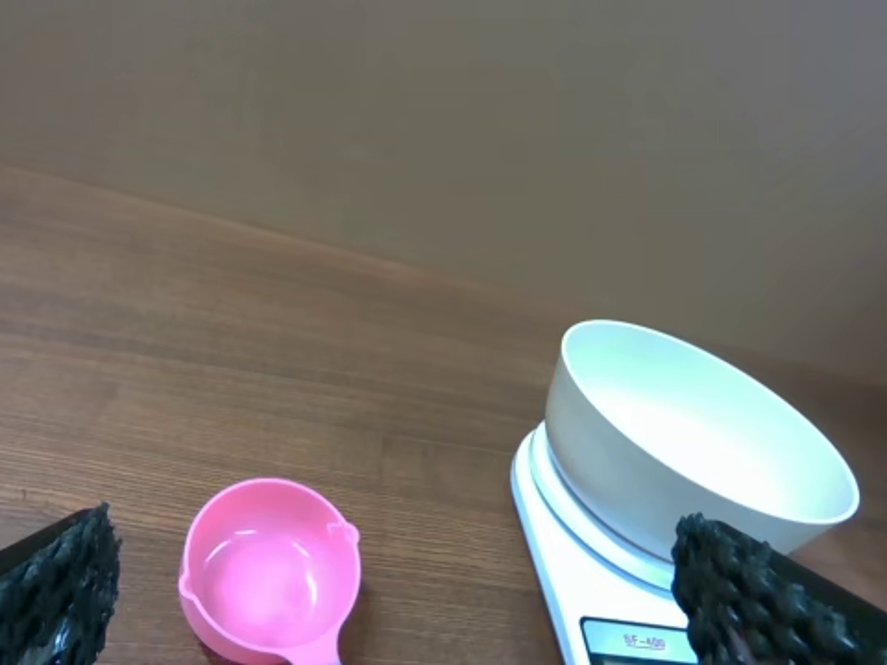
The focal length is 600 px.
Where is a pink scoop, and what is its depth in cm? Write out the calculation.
Location: (270, 553)
Opposite edges: (180, 571), (359, 571)
Apparent span = 359 - 180 = 179 px
Actual span ≈ 7.3 cm
Depth = focal length · actual span / apparent span = 600 · 7.3 / 179 = 24.5 cm
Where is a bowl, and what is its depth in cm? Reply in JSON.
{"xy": [680, 442], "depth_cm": 39.7}
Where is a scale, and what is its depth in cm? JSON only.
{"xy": [619, 621], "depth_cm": 28.7}
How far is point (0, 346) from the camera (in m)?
0.35
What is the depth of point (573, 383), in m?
0.31
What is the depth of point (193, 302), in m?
0.45
